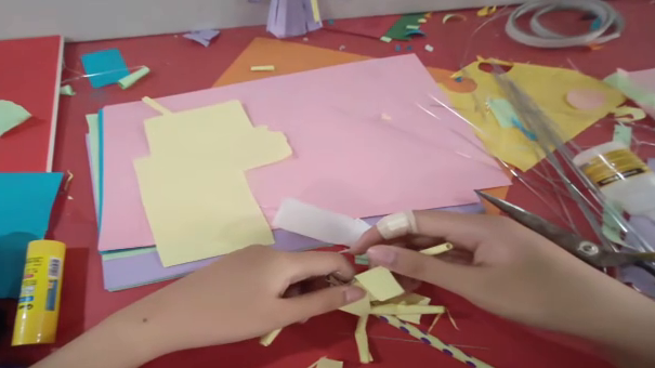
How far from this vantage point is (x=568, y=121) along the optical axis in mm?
365

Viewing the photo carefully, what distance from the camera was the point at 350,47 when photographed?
0.42 metres

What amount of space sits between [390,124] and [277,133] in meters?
0.10

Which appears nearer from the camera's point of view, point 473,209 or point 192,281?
point 192,281

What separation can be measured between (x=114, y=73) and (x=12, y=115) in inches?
4.71

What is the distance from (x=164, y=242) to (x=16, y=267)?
12.0 centimetres

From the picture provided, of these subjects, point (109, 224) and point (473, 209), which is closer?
point (109, 224)

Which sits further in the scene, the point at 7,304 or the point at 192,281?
the point at 7,304

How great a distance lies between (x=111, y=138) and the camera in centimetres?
30.8

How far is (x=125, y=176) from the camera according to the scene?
28.0cm

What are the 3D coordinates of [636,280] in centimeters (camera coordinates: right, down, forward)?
(20.6, 9.1, 26.4)

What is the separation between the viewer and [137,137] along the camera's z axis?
309mm

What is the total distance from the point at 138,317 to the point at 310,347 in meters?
0.12

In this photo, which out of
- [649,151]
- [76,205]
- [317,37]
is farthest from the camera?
[317,37]

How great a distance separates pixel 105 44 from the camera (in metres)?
0.41

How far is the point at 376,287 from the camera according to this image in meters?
0.20

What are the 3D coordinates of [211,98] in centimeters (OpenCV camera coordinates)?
(-11.4, -10.9, 34.9)

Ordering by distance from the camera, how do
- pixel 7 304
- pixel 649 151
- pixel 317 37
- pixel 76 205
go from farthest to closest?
1. pixel 317 37
2. pixel 649 151
3. pixel 76 205
4. pixel 7 304

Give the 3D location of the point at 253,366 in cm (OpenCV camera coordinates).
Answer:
(-4.4, 15.3, 18.5)

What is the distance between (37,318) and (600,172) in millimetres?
431

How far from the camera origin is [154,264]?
225 millimetres

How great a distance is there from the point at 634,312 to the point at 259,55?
15.91 inches

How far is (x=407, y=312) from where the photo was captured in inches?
8.41
